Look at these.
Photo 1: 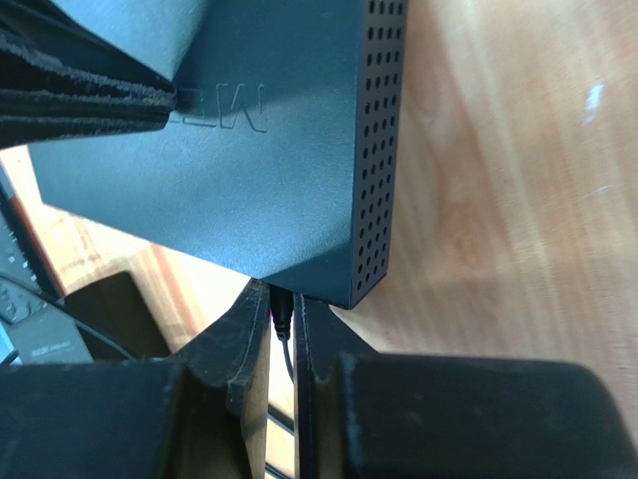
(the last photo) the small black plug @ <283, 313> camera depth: 13.2 cm
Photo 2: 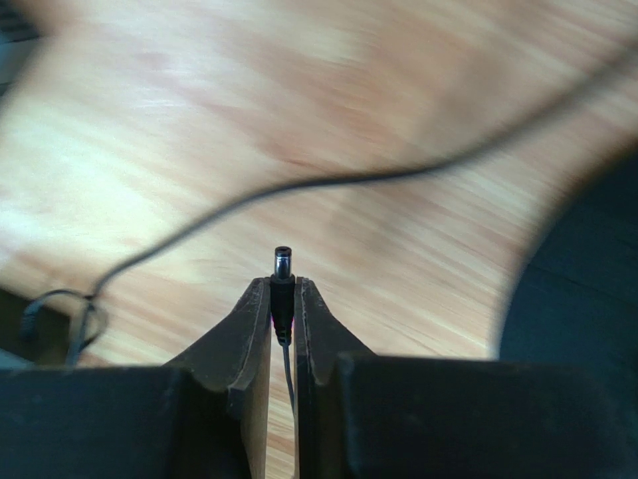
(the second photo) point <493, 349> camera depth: 21.5 cm
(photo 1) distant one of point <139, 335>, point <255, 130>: Point <139, 335>
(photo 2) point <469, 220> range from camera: 18.2 cm
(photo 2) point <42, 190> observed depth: 19.8 cm
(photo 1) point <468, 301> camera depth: 12.2 cm
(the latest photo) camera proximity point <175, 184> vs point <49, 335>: Point <175, 184>
